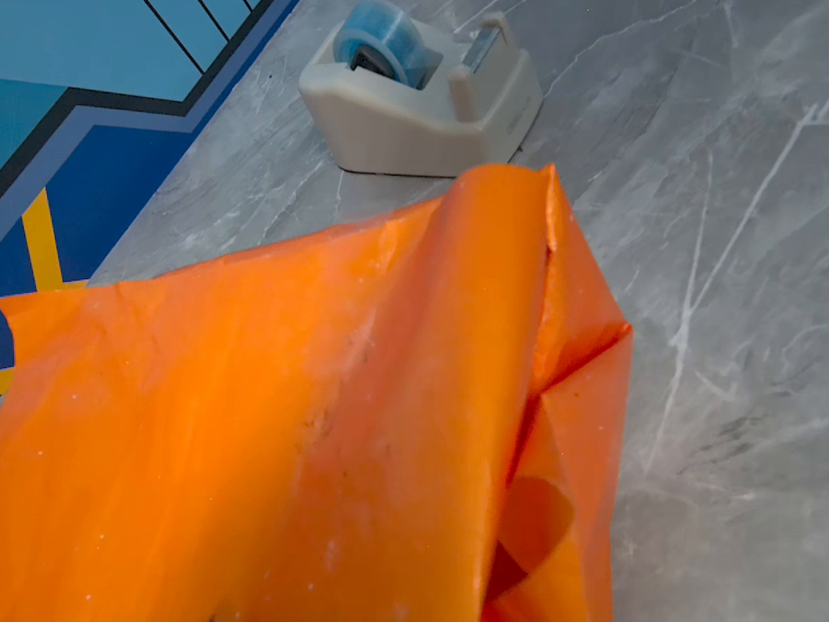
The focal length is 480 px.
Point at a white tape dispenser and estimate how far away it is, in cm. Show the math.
Location: (422, 105)
Edge pixels: (299, 81), (541, 95)
Span in pixels = √((541 − 299)² + (95 − 81)²) = 242 px
True span ≈ 12.3 cm
Distance from the camera = focal length × true span / span in pixels = 480 × 12.3 / 242 = 24.4 cm
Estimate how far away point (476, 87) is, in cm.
20.2
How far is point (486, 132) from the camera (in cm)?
21.3
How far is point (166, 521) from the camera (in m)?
0.12
